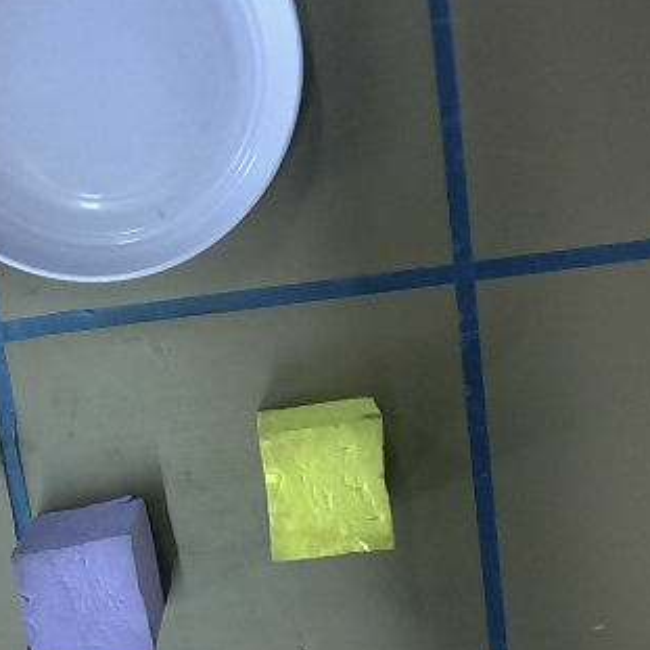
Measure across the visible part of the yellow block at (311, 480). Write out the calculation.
Real size ≈ 5.3 cm
Edge pixels: (266, 486), (383, 473)
Size in the image = √((383 - 266)² + (486 - 473)²) = 118 px
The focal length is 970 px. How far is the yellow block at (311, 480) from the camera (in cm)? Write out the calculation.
Distance = focal length · real size / size in the image = 970 · 5.3 / 118 = 43.6 cm
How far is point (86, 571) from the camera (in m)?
0.449
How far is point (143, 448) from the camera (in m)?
0.500
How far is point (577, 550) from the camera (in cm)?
50.9
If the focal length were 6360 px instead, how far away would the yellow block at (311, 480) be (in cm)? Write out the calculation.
Distance = focal length · real size / size in the image = 6360 · 5.3 / 118 = 285.7 cm
